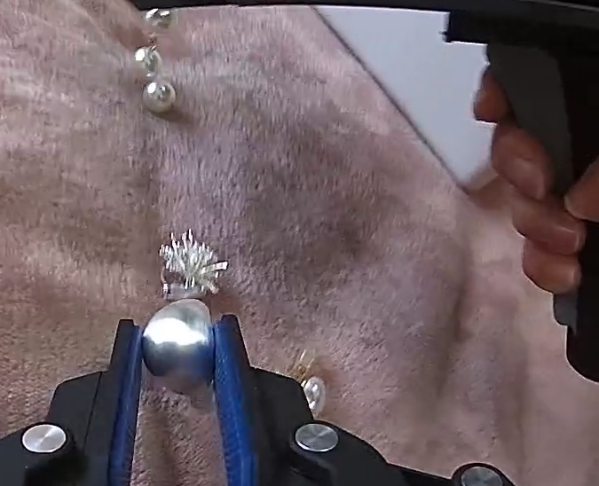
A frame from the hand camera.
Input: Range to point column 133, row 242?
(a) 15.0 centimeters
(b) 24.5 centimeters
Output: (a) 15.0 centimeters
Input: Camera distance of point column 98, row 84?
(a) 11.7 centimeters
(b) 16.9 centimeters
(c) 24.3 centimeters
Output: (b) 16.9 centimeters
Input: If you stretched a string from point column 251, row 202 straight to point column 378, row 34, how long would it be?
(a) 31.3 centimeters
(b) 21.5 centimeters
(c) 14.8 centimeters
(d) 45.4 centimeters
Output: (c) 14.8 centimeters
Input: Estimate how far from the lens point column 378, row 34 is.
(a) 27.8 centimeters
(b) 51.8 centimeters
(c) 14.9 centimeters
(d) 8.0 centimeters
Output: (a) 27.8 centimeters
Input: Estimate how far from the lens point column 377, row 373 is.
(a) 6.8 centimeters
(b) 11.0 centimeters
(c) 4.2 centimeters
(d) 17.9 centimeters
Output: (d) 17.9 centimeters
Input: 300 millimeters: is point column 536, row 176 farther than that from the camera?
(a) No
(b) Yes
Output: (a) No
